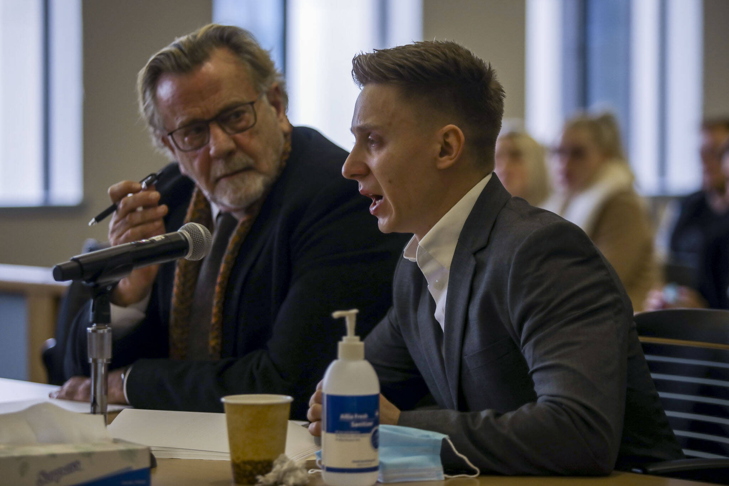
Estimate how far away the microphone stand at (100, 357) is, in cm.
390.9
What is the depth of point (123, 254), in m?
3.912
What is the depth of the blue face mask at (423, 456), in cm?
375.8
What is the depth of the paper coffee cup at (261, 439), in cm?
372.1
